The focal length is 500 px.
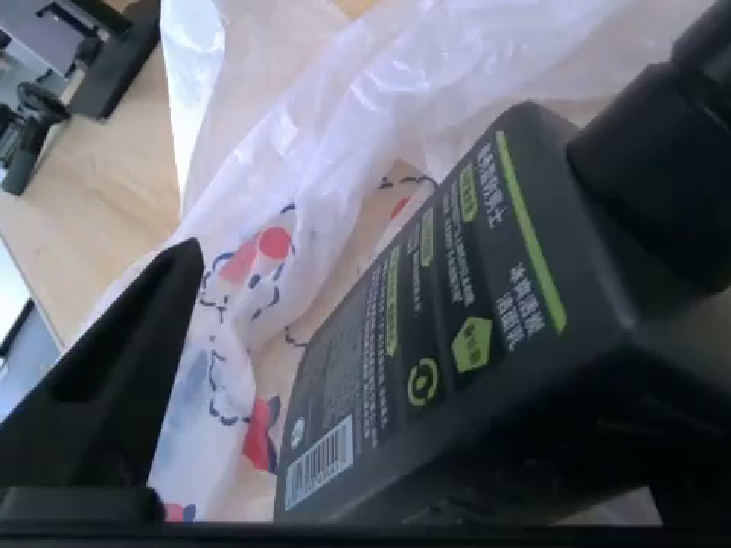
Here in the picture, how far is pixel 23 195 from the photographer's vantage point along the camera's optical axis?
2.215 ft

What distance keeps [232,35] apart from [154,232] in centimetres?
21.1

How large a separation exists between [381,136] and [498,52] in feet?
0.160

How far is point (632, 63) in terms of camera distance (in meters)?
0.153

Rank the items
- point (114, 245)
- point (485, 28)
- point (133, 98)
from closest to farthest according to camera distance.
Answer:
point (485, 28) → point (114, 245) → point (133, 98)

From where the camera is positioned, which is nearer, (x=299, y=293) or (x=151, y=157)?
(x=299, y=293)

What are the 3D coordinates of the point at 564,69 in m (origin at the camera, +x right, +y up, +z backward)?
(0.064, 0.066, -0.162)

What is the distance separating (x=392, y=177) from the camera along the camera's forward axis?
193mm

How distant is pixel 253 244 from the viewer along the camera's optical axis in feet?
0.656

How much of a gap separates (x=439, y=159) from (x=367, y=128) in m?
0.029

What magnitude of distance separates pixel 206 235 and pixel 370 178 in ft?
0.234

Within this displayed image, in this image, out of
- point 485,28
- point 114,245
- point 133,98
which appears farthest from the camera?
point 133,98

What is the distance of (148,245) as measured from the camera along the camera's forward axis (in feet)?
1.158

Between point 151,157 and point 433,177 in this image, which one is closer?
point 433,177

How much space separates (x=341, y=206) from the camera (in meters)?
0.193

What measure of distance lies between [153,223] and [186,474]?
24.0 cm

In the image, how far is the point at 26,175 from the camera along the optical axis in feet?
2.255

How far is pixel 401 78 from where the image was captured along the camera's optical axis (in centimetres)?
18.1

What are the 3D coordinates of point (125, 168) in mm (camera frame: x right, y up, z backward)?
(-224, 99, -459)

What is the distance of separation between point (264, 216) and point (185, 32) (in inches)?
2.99

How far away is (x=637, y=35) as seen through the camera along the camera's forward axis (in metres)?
0.150

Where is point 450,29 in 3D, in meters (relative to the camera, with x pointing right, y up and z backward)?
(0.030, 0.086, -0.174)
